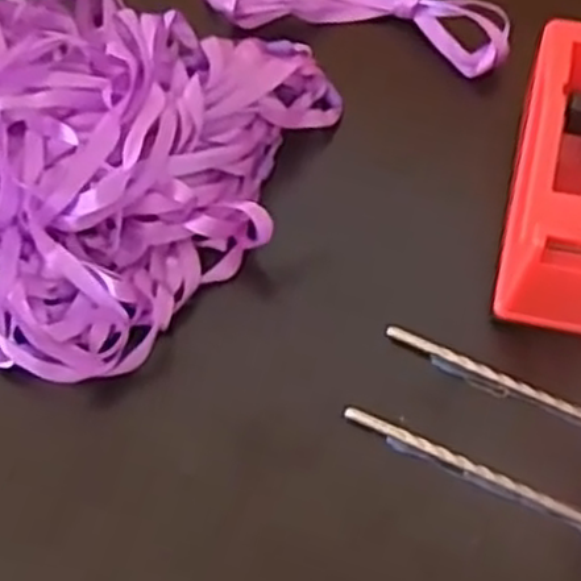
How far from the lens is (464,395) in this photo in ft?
1.495

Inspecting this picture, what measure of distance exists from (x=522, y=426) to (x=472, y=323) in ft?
0.201

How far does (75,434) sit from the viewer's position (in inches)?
18.02

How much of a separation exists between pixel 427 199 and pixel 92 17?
236mm

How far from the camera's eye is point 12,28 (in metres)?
0.545

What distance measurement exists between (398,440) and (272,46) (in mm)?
238

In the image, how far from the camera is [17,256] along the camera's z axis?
0.480 meters

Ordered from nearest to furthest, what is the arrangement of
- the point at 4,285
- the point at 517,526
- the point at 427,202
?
1. the point at 517,526
2. the point at 4,285
3. the point at 427,202

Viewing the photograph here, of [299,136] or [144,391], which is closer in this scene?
[144,391]

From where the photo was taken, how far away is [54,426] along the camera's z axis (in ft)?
1.507

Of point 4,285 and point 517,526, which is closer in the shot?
point 517,526

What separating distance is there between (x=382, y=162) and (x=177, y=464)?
0.208 metres

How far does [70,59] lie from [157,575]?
29.0cm

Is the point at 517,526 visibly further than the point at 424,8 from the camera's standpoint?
No

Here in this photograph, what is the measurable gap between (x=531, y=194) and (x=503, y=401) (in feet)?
0.335

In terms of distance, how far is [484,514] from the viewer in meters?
0.421

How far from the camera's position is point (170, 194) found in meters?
0.481

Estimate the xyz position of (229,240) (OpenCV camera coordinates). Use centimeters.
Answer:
(-3.1, -2.6, 49.7)

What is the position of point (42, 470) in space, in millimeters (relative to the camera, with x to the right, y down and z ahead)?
(-115, 84, 446)

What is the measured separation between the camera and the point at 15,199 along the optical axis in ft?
1.578

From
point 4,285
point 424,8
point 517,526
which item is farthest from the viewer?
point 424,8

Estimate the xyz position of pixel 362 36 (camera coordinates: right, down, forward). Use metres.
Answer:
(0.044, -0.155, 0.582)

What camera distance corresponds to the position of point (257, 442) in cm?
44.7
